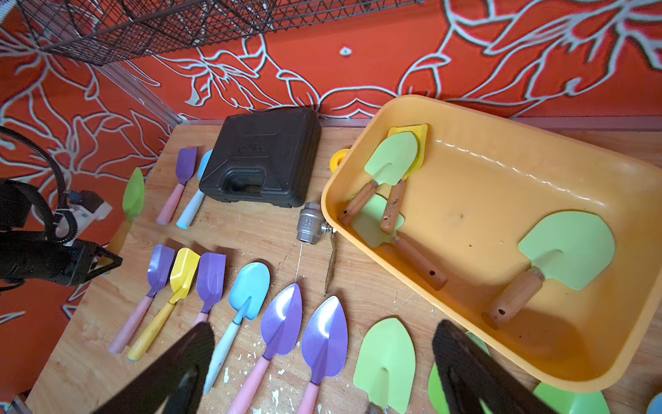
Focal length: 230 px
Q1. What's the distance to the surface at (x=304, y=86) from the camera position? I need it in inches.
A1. The depth is 19 in.

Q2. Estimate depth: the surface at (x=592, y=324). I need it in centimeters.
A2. Around 25 cm.

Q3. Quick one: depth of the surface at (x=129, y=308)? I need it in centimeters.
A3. Close to 51 cm.

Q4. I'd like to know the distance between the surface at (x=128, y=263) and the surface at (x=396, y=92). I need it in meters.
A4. The distance is about 0.71 m.

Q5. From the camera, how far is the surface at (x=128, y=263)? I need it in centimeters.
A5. It's roughly 56 cm from the lens.

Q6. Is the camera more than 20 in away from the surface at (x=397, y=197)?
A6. No.

